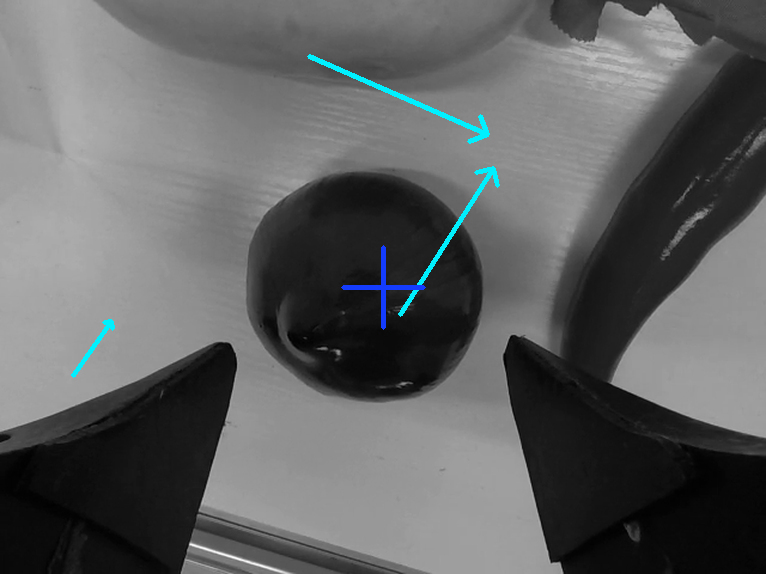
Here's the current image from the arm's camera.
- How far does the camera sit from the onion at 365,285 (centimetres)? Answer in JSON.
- {"result_cm": 12.8}
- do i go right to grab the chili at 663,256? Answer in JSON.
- {"result": true}
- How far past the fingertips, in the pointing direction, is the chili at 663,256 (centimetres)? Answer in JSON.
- {"result_cm": 1.8}
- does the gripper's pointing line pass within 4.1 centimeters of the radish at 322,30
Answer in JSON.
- {"result": false}
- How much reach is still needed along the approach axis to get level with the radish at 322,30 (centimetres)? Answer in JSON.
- {"result_cm": 3.7}
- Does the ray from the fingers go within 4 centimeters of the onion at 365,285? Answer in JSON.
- {"result": true}
